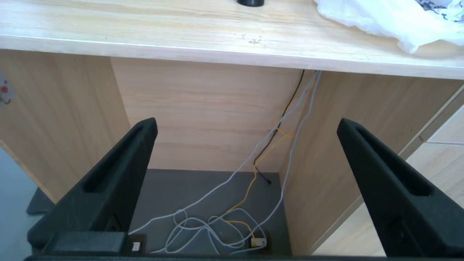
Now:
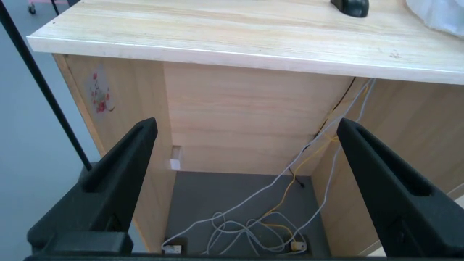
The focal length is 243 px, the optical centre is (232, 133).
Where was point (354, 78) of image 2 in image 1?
[303, 71]
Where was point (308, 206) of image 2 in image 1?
[272, 203]
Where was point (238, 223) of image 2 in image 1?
[199, 220]
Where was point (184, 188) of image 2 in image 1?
[148, 185]
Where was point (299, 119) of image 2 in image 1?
[255, 115]
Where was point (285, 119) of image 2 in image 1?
[241, 114]
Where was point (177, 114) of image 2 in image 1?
[133, 110]
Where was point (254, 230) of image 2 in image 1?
[214, 227]
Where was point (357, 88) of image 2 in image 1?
[305, 82]
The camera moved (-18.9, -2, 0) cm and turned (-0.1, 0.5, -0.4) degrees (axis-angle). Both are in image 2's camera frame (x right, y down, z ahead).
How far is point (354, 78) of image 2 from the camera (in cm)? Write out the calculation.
Same point in image 1: (303, 71)
Lens distortion: small
Corrected for the turn = (303, 71) rotated by (0.1, -0.5, 0.4) degrees = (301, 71)
Parallax in x = 301 - 354 = -53 px
Pixels from centre = 301 - 232 = 69 px
Depth = (focal length * move right - pixels from centre * move ahead) / parallax = (243 * (-18.9) - 69 * 0) / (-53) = (-4592.7 - 0) / (-53) = -4592.7 / (-53) = 86.7 cm
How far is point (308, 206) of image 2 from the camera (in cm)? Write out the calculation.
Same point in image 1: (272, 203)
Lens distortion: small
Corrected for the turn = (272, 203) rotated by (0.1, -0.5, 0.4) degrees = (269, 203)
Parallax in x = 269 - 308 = -39 px
Pixels from centre = 269 - 232 = 37 px
Depth = (focal length * move right - pixels from centre * move ahead) / parallax = (243 * (-18.9) - 37 * 0) / (-39) = (-4592.7 - 0) / (-39) = -4592.7 / (-39) = 117.8 cm
